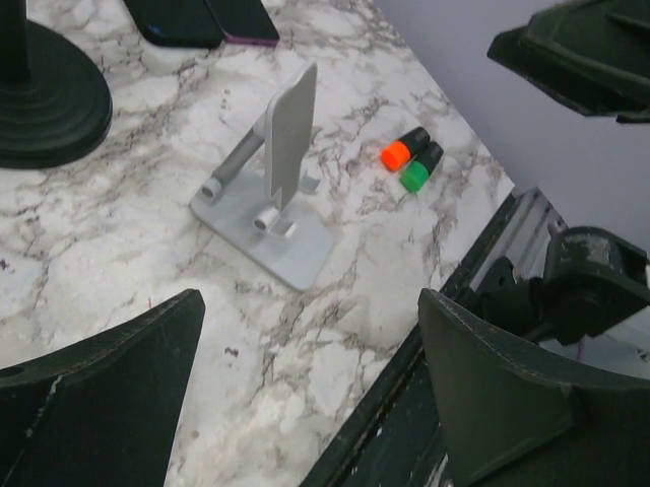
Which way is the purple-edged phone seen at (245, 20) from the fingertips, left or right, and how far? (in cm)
About 7.7 cm left, I think.
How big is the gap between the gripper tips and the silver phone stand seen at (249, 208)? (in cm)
17.9 cm away.
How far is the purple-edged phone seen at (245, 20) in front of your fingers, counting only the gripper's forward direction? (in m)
About 0.353 m along the axis.
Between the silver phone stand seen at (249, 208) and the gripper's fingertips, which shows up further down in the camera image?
In the camera image, the gripper's fingertips appear further down.
